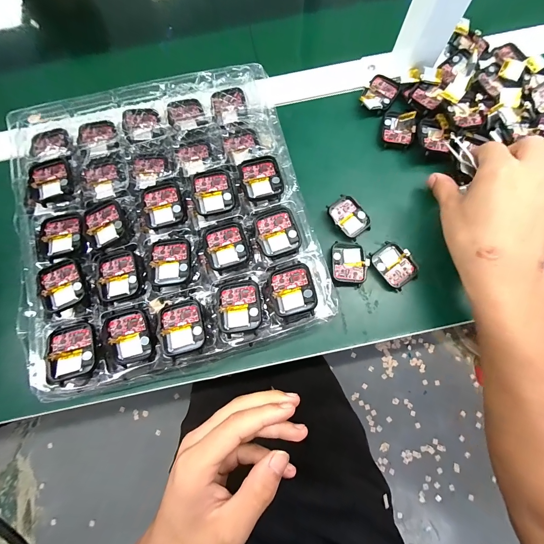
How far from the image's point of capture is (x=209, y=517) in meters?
0.190

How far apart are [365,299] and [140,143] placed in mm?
286

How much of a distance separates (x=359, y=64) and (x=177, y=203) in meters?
0.294

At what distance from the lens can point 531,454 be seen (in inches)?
9.29

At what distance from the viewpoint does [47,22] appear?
0.872 meters

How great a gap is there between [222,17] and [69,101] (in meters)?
1.854

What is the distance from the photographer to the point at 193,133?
0.960 ft

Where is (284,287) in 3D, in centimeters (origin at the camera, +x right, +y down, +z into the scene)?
(1.1, 1.4, 24.3)

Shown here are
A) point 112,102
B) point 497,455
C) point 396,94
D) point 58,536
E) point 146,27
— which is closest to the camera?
point 497,455

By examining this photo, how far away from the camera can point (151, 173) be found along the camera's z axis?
28.3 centimetres

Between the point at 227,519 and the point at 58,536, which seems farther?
the point at 58,536

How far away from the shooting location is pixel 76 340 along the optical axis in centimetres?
23.9

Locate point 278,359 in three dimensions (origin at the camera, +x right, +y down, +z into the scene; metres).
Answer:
(0.006, 0.089, 0.288)

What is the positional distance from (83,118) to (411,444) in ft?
3.778

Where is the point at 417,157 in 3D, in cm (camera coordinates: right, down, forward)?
(16.8, -13.2, 32.2)

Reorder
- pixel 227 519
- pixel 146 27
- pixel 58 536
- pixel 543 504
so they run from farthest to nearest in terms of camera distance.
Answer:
pixel 146 27
pixel 58 536
pixel 543 504
pixel 227 519

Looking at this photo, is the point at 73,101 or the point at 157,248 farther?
the point at 73,101

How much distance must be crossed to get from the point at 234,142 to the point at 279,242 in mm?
120

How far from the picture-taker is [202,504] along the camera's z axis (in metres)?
0.189

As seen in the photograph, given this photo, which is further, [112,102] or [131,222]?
[112,102]

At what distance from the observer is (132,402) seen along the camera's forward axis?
3.091 ft

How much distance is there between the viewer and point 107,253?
257 mm

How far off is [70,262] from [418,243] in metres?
0.347
